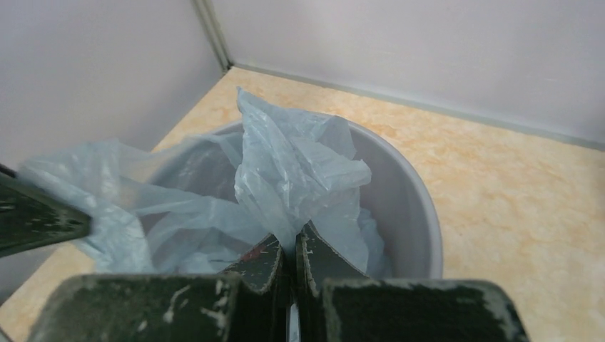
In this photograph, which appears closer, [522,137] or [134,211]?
[134,211]

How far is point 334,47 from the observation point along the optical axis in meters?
0.661

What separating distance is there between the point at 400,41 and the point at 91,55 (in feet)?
1.905

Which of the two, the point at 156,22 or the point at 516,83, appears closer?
the point at 516,83

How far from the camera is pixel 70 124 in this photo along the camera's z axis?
0.578m

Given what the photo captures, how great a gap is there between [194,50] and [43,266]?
563 millimetres

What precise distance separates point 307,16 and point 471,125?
0.393 meters

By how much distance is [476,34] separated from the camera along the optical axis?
504 mm

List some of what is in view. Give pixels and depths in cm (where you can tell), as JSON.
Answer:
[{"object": "bin", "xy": [421, 206], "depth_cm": 21.8}, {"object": "bag", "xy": [300, 164]}]

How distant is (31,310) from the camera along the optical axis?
0.506 metres

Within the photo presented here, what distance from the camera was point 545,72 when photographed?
0.498 metres

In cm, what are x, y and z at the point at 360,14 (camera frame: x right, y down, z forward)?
(10.9, -29.8, 57.6)

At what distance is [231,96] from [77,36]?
31.6 cm

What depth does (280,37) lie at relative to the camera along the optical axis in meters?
0.713

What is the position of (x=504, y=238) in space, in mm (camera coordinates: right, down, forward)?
(300, 97, 455)

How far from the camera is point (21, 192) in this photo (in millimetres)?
154

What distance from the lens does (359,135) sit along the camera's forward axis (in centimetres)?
26.4

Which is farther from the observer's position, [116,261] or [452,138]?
[452,138]
